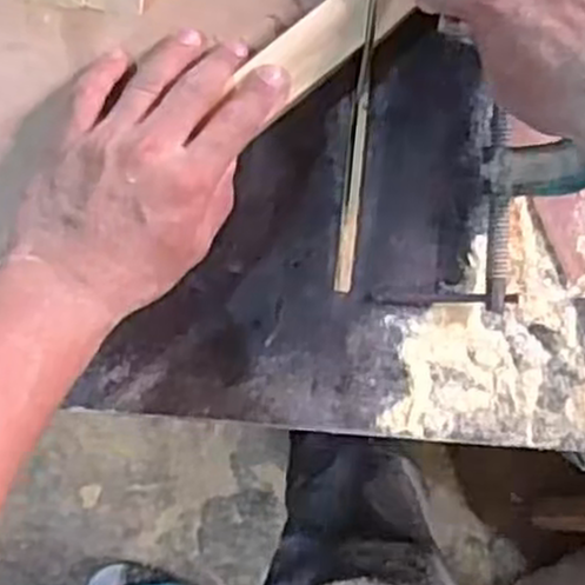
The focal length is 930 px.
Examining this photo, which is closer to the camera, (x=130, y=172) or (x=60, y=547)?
(x=130, y=172)

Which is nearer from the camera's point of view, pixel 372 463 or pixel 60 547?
pixel 372 463

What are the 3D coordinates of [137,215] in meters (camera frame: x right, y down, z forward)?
(-0.078, -0.039, 0.480)

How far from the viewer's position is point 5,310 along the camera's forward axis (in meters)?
0.45

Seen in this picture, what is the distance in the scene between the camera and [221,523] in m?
1.33

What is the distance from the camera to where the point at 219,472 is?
1332 millimetres

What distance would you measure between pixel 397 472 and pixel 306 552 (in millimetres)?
110

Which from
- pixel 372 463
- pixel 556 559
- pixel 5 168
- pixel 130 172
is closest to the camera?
pixel 130 172

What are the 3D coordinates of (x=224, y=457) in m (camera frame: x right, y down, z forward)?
(-0.093, 0.229, 1.331)

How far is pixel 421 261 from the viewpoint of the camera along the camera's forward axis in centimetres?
55.9

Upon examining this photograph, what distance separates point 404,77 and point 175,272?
18.0cm

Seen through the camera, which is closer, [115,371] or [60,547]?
[115,371]

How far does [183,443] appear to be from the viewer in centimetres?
132.5

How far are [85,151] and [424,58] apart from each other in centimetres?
20.7

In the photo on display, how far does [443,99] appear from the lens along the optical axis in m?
0.55

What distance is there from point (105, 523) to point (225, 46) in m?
0.95

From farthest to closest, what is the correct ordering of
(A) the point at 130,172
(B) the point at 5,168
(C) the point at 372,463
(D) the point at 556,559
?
(D) the point at 556,559 → (C) the point at 372,463 → (B) the point at 5,168 → (A) the point at 130,172

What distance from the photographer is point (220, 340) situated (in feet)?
1.84

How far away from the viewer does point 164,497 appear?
1.33 meters

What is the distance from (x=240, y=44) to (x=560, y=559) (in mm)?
980

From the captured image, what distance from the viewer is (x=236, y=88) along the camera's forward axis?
510mm

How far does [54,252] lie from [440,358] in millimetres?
232

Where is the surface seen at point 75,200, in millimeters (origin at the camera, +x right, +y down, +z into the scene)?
(-110, -48, 489)
